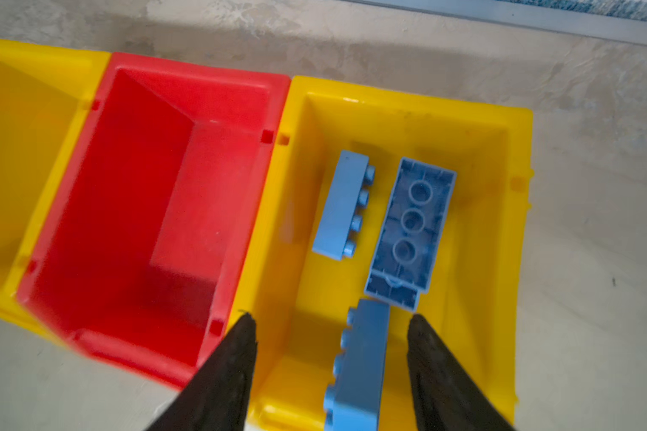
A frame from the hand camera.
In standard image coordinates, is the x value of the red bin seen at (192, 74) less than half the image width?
Yes.
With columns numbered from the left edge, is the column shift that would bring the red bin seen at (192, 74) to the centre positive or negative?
Positive.
